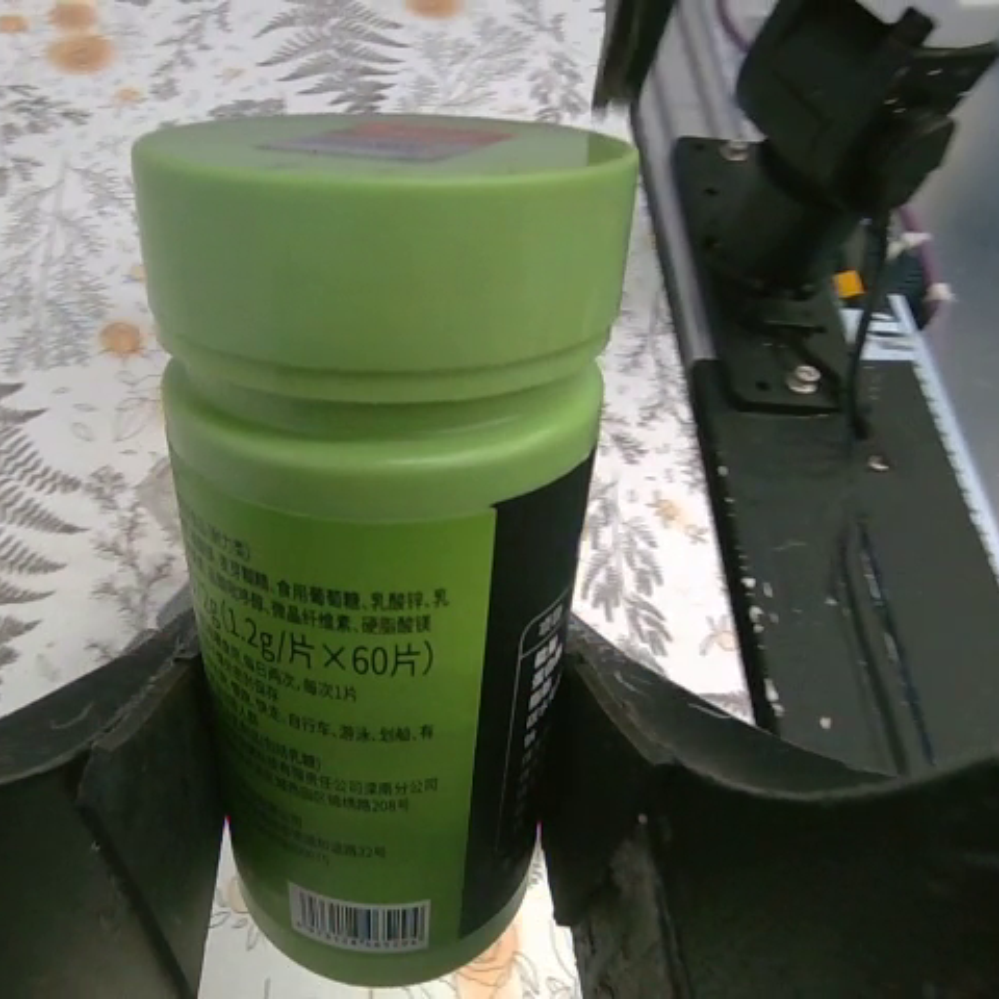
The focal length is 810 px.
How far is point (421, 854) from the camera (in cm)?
10.2
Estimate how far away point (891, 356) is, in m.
0.42
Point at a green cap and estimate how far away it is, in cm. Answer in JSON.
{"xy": [359, 259], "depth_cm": 6.3}
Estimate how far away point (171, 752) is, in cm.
9.8
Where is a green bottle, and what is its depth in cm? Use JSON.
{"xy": [386, 290], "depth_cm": 6.4}
